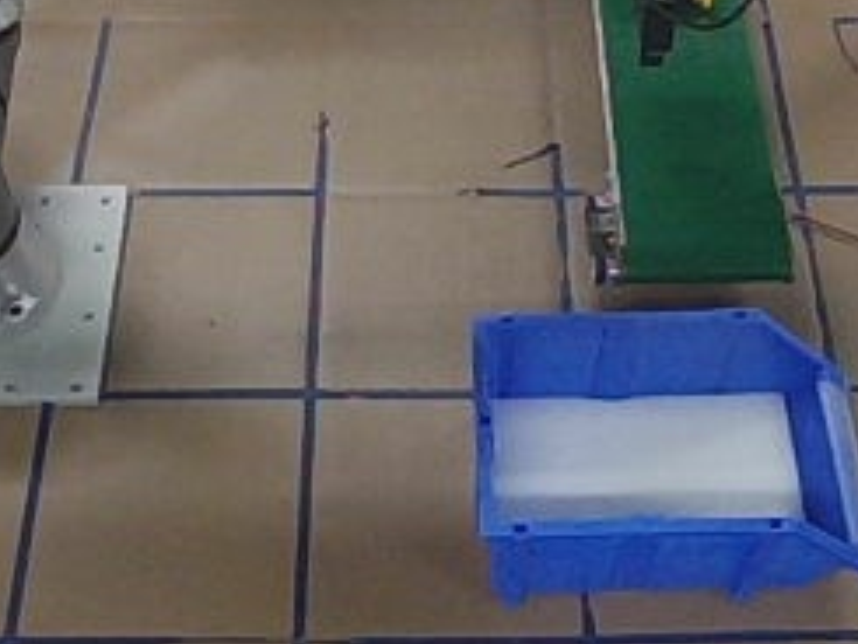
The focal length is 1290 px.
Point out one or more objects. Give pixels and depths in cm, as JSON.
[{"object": "white foam pad right bin", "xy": [558, 456], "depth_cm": 111.4}]
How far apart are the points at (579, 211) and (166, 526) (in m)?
0.497
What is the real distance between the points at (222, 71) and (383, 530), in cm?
57.8
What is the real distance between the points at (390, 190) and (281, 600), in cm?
45.5
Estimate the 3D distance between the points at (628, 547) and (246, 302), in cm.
45.3
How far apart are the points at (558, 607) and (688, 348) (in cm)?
24.2
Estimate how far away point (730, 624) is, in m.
1.066
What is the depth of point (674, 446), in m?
1.116
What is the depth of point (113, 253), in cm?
125.3
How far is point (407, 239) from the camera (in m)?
1.266
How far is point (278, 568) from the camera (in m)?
1.093
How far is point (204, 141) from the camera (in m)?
1.338
